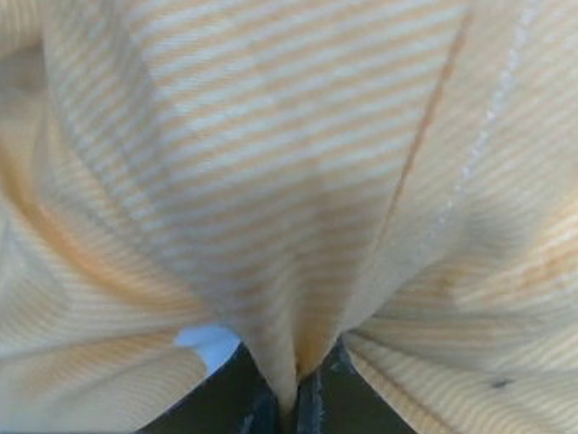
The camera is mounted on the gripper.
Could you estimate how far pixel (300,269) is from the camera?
approx. 10.5 centimetres
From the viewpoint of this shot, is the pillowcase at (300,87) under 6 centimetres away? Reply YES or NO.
NO
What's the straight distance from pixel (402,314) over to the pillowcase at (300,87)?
approx. 5.5 centimetres
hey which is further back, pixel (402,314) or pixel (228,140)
pixel (402,314)
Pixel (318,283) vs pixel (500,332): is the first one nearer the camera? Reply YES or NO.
YES
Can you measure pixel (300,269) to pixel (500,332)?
approx. 4.8 centimetres
